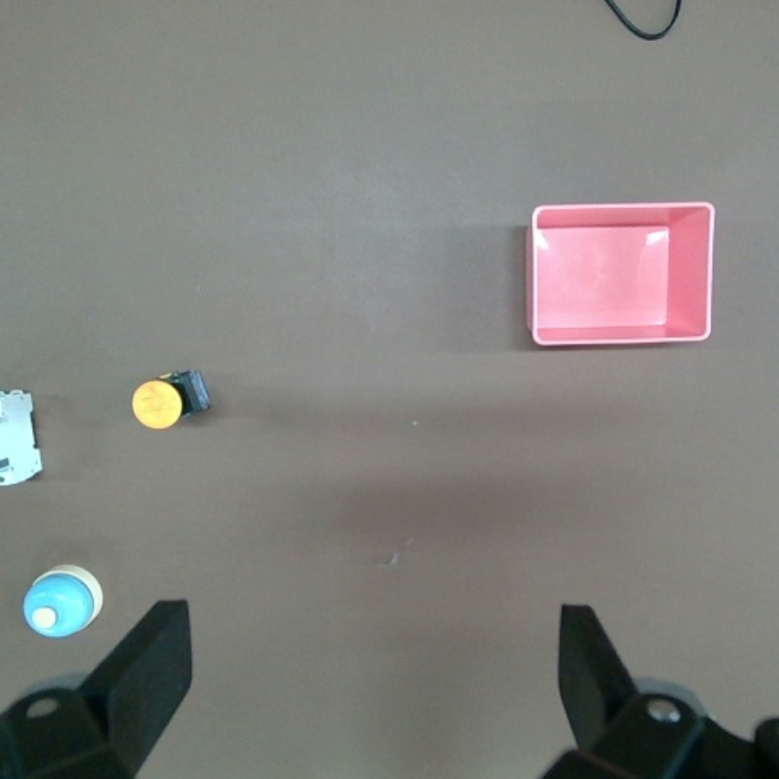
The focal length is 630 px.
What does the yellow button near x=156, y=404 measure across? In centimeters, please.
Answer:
About 3.8 cm, judging by the image.
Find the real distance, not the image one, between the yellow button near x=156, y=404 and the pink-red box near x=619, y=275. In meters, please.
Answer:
Straight line: 0.409 m.
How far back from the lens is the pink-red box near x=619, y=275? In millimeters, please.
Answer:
Its depth is about 563 mm.
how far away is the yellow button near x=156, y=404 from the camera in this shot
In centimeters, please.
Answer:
Somewhere near 49.5 cm.
